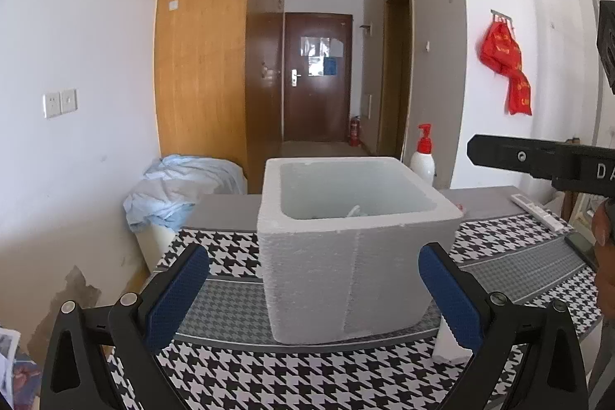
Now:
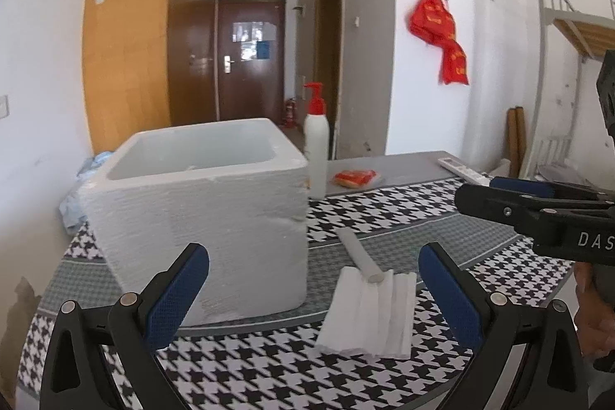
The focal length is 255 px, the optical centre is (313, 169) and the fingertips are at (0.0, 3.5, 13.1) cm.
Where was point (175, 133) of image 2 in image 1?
[310, 166]
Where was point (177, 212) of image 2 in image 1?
[364, 252]
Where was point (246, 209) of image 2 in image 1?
[415, 249]
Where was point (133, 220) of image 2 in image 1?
[318, 258]
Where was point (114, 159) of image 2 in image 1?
[274, 192]
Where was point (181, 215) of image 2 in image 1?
[366, 254]
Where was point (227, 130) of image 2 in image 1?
[362, 168]
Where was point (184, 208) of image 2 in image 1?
[370, 248]
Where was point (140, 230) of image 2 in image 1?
[321, 266]
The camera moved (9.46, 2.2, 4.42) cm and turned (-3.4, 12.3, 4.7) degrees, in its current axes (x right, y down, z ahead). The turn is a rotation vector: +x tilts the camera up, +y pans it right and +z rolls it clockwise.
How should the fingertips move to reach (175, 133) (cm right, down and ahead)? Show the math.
In image 1: (310, 166)
Lens distortion: too large to triangulate
Estimated depth ≈ 27.3 cm
Right of the camera ≈ -16.6 cm
Down from the camera ≈ -4.4 cm
From the fingertips = (right, down, depth) - fingertips = (-16.6, -4.4, 27.3) - (0.0, 3.5, 13.1) = (-16.6, -7.9, 14.2) cm
Between the fingers? no
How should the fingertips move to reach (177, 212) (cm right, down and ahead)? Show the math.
In image 1: (364, 252)
Lens distortion: too large to triangulate
Estimated depth ≈ 15.2 cm
Right of the camera ≈ -9.1 cm
Down from the camera ≈ 2.9 cm
From the fingertips = (right, down, depth) - fingertips = (-9.1, 2.9, 15.2) - (0.0, 3.5, 13.1) = (-9.1, -0.6, 2.1) cm
Between the fingers? no
